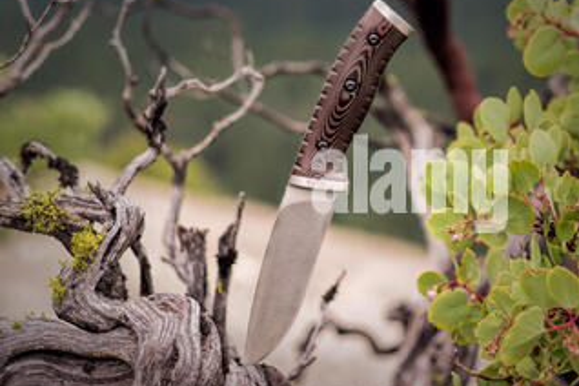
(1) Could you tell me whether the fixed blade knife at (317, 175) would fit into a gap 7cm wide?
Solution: Yes.
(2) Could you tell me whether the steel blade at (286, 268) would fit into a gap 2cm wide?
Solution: No.
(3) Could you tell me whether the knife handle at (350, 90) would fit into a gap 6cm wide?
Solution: Yes.
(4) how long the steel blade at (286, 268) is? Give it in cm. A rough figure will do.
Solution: About 11cm.
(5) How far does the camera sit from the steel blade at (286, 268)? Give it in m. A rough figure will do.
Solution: About 0.54m.
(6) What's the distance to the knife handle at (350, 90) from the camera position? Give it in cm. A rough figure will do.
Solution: About 54cm.
